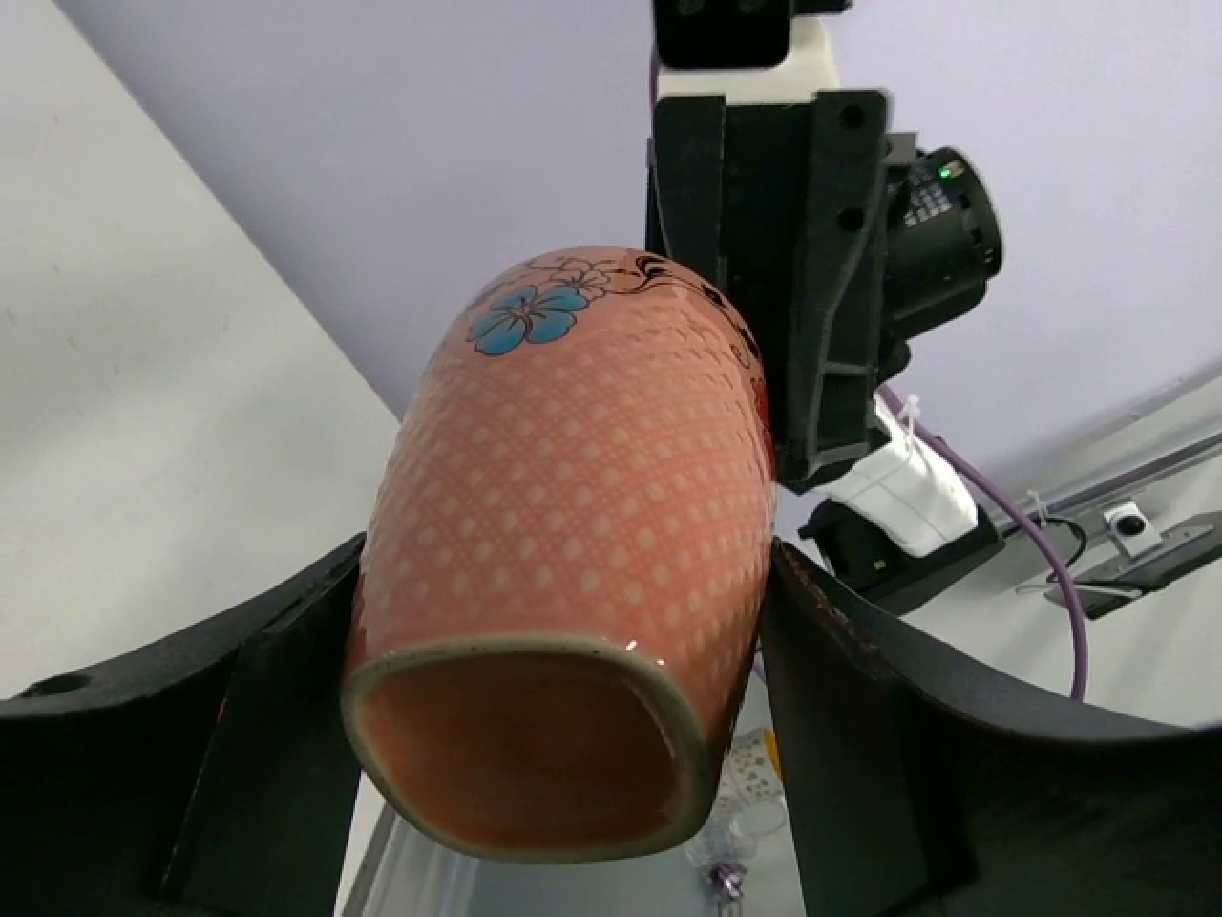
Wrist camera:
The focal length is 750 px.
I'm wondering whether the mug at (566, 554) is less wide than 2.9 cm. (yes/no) No.
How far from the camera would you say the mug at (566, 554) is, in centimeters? 9.7
